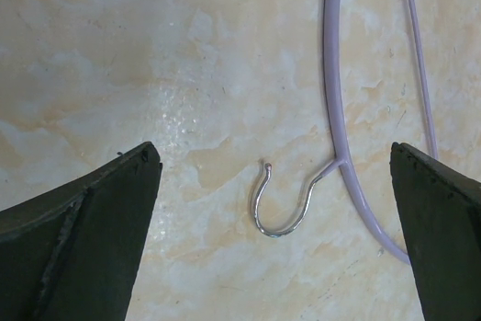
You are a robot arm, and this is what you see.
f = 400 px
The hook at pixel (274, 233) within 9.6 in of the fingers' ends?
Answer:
Yes.
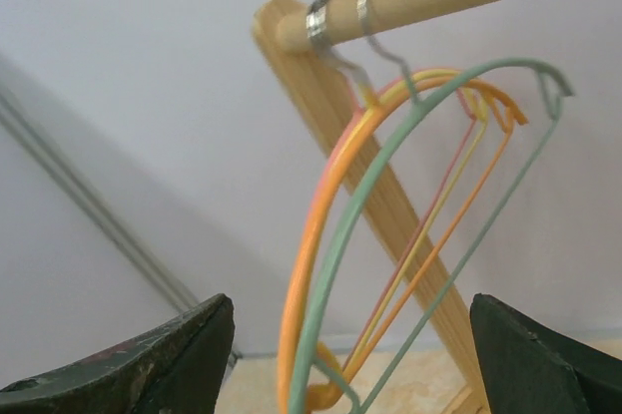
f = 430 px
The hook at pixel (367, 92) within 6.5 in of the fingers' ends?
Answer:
No.
